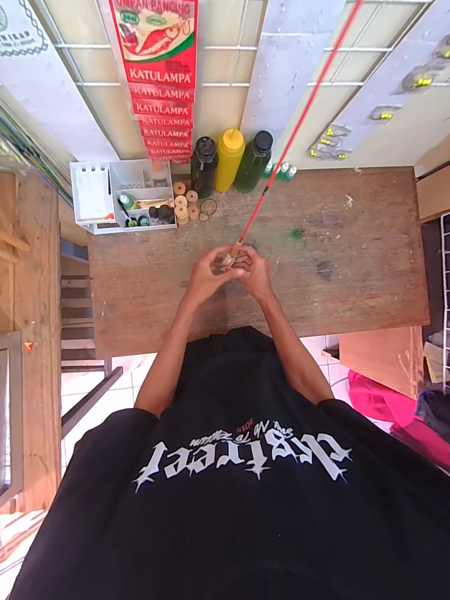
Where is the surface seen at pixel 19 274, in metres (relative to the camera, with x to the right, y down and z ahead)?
(-0.477, -0.060, 0.521)

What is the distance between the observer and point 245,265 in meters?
0.574

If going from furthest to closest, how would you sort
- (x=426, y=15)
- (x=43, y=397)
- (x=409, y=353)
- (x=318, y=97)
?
(x=409, y=353), (x=43, y=397), (x=318, y=97), (x=426, y=15)

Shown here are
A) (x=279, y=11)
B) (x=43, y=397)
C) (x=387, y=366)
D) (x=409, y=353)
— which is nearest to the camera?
(x=279, y=11)

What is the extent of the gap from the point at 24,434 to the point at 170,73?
2.504 ft

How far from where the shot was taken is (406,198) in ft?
2.405

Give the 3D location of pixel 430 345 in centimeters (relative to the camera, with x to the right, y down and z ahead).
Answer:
(69.3, 15.2, 83.3)

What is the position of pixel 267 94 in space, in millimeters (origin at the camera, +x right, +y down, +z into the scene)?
(74, -359, 405)

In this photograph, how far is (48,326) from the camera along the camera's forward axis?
1.738ft

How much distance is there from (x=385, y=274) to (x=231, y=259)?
51.3cm

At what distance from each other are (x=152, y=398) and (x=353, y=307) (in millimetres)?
612

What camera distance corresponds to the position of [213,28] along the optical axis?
0.309 meters

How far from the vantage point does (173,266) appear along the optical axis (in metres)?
0.653

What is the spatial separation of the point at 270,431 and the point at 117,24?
1.699 ft

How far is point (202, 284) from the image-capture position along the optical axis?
0.480m

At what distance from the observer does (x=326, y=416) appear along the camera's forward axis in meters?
0.343

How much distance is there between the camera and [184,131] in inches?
17.66

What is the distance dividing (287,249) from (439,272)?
506 mm

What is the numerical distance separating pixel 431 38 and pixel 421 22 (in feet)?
0.098

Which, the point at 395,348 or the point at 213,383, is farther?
the point at 395,348

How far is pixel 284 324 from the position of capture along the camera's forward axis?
50.2 centimetres

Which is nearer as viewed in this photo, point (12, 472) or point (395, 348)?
point (12, 472)

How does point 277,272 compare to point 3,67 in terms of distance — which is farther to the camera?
point 277,272
